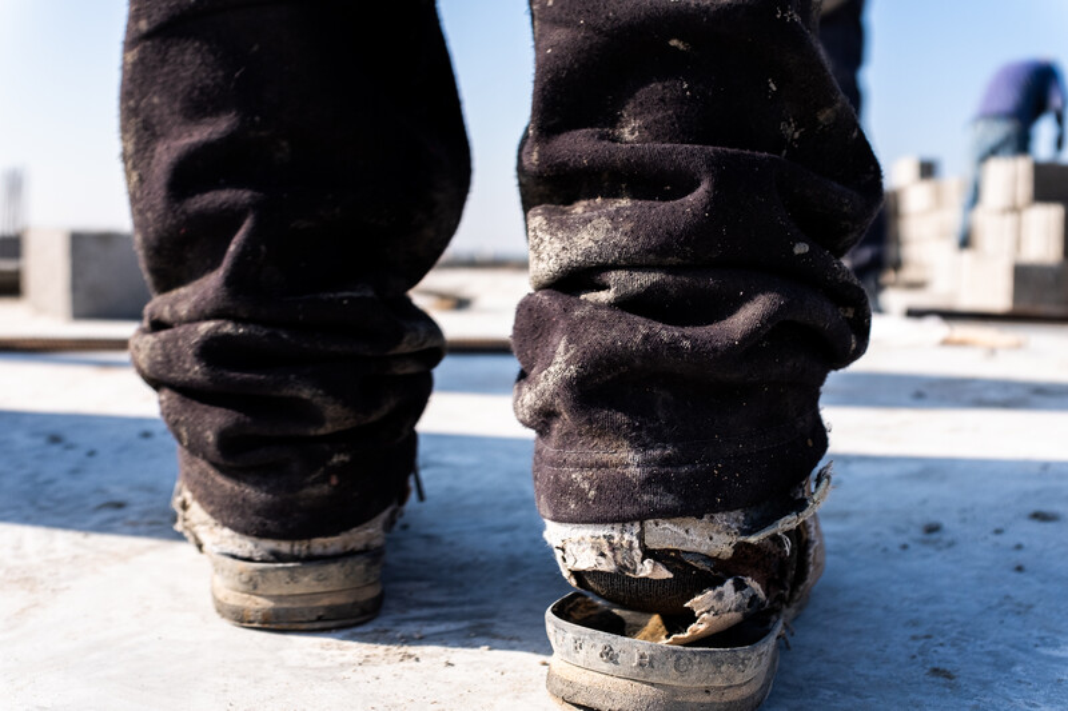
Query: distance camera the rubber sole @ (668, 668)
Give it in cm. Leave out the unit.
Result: 54.3
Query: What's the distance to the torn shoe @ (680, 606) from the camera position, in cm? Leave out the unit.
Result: 56.4
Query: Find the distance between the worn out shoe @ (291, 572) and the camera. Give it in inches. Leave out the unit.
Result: 25.0
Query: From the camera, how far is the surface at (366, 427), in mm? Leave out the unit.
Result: 652
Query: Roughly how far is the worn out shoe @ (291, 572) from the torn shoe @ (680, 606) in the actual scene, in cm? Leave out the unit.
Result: 16.9
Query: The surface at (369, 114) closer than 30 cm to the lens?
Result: No
